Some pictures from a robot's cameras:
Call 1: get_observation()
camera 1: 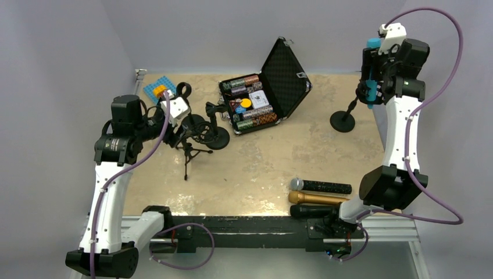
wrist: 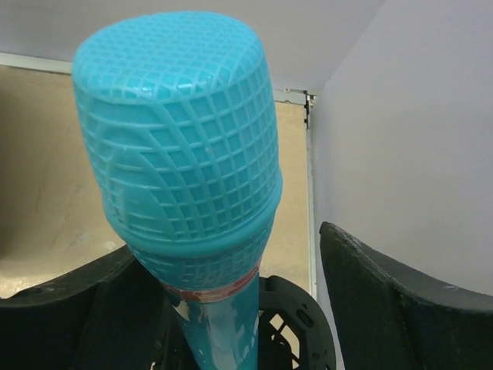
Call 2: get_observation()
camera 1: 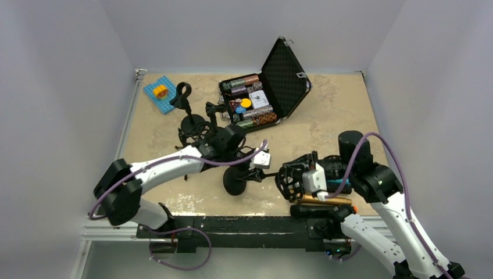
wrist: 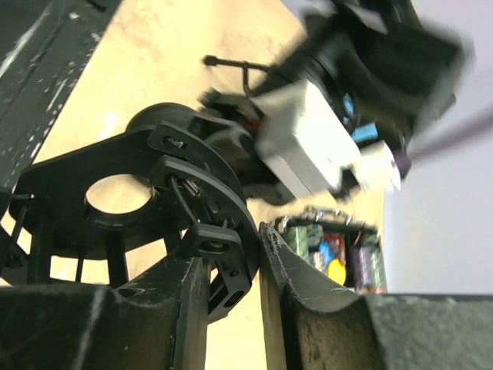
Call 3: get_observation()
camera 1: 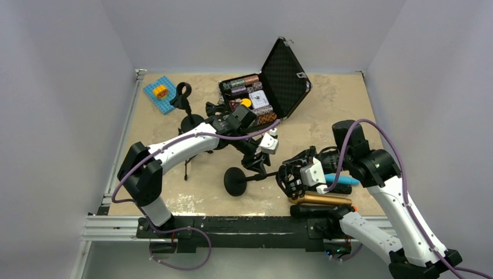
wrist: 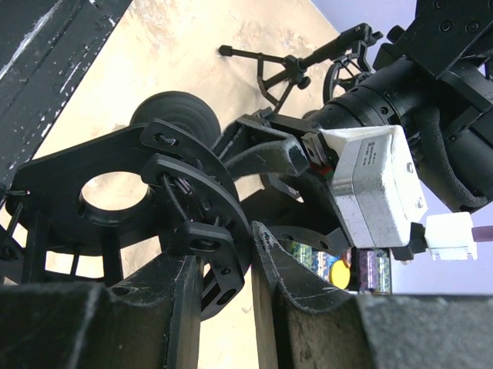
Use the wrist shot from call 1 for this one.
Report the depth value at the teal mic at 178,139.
56 millimetres
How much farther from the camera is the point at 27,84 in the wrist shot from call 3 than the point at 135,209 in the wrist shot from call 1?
276 millimetres
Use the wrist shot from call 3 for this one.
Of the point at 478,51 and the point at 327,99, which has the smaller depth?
The point at 478,51
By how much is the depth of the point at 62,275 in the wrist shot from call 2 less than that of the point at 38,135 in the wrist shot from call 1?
147 millimetres
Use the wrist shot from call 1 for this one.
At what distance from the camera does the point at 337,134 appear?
522 millimetres
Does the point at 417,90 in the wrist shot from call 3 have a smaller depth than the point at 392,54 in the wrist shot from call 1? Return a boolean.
True
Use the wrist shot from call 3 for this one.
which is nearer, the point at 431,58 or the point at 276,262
The point at 276,262
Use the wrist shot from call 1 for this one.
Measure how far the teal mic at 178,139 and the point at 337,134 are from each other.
496 millimetres
